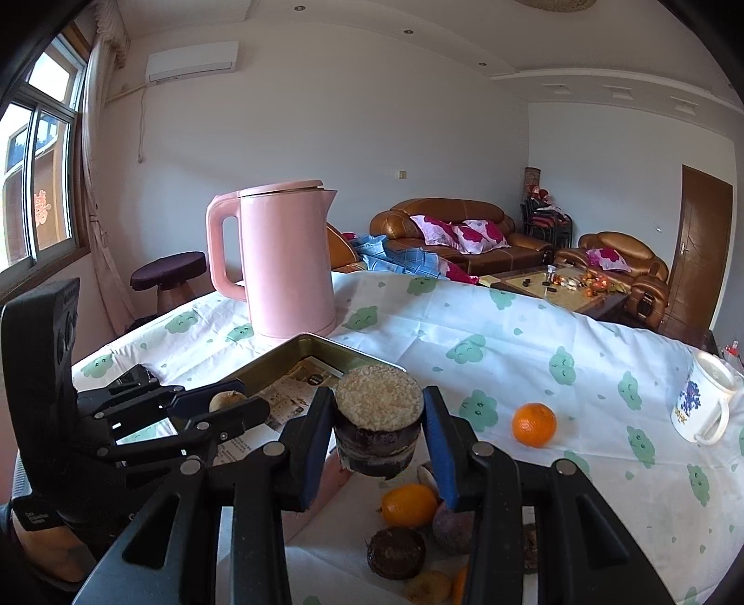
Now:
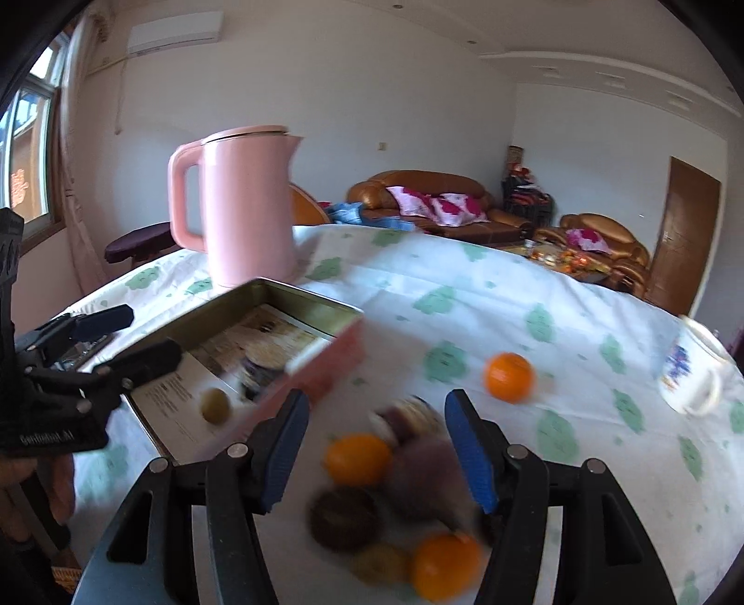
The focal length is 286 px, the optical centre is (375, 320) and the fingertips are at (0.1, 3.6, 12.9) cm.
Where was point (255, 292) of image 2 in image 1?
[302, 346]
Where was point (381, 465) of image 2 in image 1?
[427, 509]
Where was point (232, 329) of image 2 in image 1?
[280, 381]
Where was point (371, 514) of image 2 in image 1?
[420, 548]
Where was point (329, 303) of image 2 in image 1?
[374, 361]
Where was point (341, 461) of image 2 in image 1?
[393, 506]
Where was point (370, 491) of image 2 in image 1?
[420, 530]
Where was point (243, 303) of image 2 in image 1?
[291, 356]
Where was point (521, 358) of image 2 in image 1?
[546, 407]
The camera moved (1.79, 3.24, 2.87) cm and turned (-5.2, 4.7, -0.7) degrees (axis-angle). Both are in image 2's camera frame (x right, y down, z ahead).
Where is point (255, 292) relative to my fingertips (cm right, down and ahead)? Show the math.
In image 1: (302, 346)
Lens distortion: too large to triangulate
Depth ~ 31.3 cm
Right of the camera ~ -14.1 cm
Down from the camera ~ -3.2 cm
Offset = (right, down, depth) - fingertips = (-14.1, -3.2, 31.3) - (0.1, 3.6, 12.9) = (-14.2, -6.8, 18.4) cm
Between the fingers? no
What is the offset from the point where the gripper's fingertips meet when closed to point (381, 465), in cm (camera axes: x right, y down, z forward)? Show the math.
In image 1: (427, 509)
Lens distortion: too large to triangulate
Depth ~ 14.7 cm
Right of the camera ~ 0.3 cm
Down from the camera ~ 8.2 cm
Offset = (right, down, depth) - fingertips = (0.3, 8.2, 14.7) - (0.1, 3.6, 12.9) = (0.2, 4.6, 1.8) cm
Between the fingers? no
